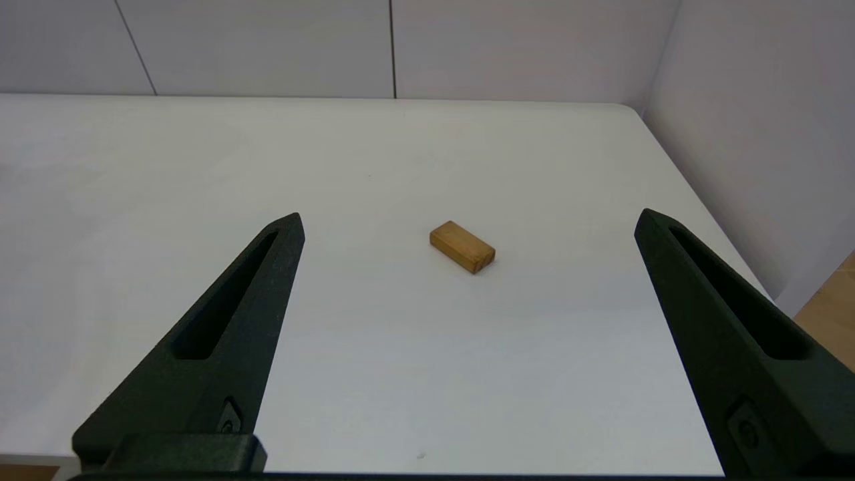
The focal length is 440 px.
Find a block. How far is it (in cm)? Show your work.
Location: (458, 244)
Edges: (435, 229), (488, 264)
Apparent size = √((488 - 435)² + (264 - 229)²) = 64 px
True size ≈ 6.0 cm
Depth = focal length × true size / apparent size = 440 × 6.0 / 64 = 41.2 cm
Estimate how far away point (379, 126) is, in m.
0.61
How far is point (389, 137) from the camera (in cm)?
58.5
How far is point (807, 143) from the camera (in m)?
0.37
